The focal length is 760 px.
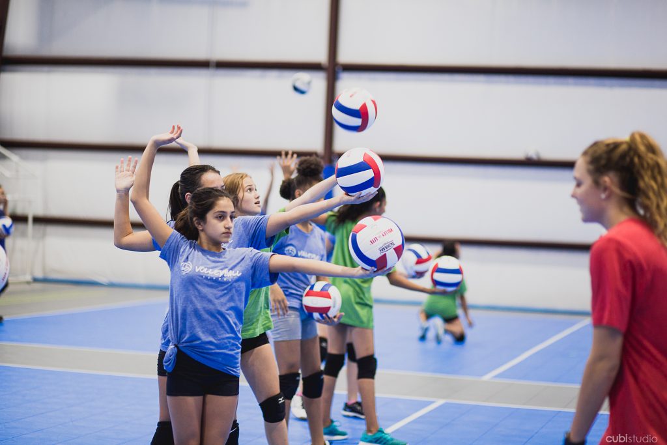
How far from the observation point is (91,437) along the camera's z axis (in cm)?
584

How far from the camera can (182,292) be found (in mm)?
3617

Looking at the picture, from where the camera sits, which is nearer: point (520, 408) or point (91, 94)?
point (520, 408)

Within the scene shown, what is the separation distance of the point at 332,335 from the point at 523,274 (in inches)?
456

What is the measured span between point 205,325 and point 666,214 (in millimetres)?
2090

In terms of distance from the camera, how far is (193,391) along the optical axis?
3.56 meters

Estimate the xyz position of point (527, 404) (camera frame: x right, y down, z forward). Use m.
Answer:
(1.92, 1.81, 7.51)

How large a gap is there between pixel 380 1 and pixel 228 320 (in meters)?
15.2

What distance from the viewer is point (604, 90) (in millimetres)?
16703

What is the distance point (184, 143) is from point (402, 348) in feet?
21.9

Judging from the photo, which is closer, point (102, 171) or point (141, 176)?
point (141, 176)

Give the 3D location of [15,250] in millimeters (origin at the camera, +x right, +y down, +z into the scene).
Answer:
(-7913, 696, 18859)

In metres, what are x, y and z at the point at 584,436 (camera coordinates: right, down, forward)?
(0.82, 0.70, 2.47)

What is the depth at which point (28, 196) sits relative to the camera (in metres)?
18.8

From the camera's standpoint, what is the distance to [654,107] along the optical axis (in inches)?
649

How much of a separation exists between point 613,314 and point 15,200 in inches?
730

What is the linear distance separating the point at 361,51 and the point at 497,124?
3600 mm

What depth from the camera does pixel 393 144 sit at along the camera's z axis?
17609 millimetres

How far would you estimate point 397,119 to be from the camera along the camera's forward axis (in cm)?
1756

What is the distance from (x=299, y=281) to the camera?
221 inches

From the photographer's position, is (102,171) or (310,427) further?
(102,171)

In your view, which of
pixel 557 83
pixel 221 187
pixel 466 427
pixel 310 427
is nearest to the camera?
pixel 221 187

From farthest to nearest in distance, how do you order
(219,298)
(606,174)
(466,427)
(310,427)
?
(466,427)
(310,427)
(219,298)
(606,174)
